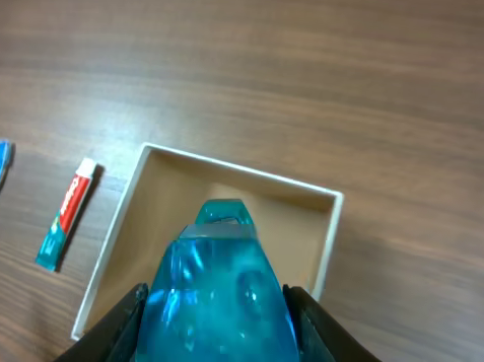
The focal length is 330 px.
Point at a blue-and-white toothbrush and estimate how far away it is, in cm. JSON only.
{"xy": [1, 152], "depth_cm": 45.3}
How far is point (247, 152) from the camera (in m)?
0.400
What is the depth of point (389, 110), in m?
0.381
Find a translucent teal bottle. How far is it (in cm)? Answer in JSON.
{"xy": [215, 314], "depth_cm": 7.8}
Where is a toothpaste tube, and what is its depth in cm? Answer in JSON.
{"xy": [49, 255], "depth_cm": 40.3}
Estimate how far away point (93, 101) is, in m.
0.458
